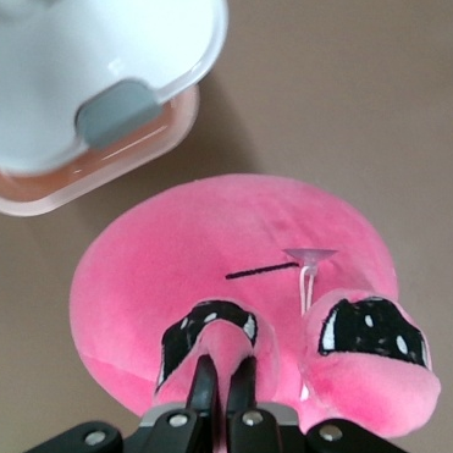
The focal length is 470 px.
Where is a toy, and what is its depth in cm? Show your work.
Pixel: (213, 269)
Opposite edges: (73, 283), (406, 313)
Apparent span = √((406 − 73)² + (313 − 283)²) = 334 px
Actual span ≈ 16.6 cm
Depth = focal length × actual span / apparent span = 470 × 16.6 / 334 = 23.4 cm
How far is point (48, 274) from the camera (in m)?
0.587
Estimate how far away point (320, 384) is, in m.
0.189
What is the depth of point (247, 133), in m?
0.579
